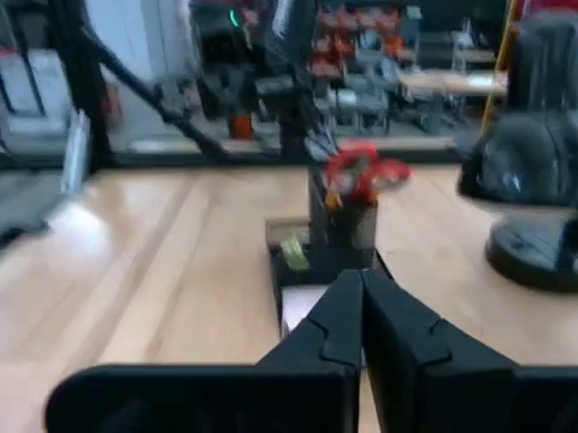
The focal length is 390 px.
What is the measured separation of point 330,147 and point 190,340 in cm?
50.0

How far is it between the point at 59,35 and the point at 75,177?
0.225m

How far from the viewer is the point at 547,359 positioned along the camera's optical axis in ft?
1.031

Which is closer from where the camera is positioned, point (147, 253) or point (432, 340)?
point (432, 340)

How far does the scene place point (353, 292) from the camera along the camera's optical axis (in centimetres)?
8.7

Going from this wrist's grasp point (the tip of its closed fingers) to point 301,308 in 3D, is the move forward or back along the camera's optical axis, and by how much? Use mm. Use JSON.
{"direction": "forward", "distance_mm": 261}

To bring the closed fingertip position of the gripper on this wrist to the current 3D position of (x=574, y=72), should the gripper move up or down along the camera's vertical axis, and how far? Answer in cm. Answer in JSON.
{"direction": "up", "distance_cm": 13.6}

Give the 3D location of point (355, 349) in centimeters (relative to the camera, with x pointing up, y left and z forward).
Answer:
(-2.2, -1.1, 6.4)

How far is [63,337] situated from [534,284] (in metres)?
0.463

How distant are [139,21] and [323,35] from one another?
9.843ft

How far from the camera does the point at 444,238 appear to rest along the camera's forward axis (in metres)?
0.493

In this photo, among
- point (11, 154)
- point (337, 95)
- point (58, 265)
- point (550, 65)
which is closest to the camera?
point (550, 65)

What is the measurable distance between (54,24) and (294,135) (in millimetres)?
419

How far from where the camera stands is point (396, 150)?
2.518 ft

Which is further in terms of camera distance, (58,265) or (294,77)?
(294,77)

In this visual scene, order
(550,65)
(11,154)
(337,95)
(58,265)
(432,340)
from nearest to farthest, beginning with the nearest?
(432,340), (550,65), (58,265), (11,154), (337,95)

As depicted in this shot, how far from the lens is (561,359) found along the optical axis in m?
0.313

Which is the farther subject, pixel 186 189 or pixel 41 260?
pixel 186 189

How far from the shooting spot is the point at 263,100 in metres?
0.538

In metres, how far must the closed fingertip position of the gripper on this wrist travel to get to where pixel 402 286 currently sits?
0.325

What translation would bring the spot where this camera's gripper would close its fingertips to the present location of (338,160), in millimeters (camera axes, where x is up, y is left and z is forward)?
(67, -24, 228)

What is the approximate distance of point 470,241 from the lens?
1.592 ft

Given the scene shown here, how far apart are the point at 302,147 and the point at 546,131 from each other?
0.483 meters

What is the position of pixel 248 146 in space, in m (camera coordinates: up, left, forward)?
(0.137, 0.076, 0.776)

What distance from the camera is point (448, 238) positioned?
493 mm

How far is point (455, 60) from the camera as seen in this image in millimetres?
3634

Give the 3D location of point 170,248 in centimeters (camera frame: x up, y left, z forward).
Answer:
(-3.9, 14.4, 49.6)
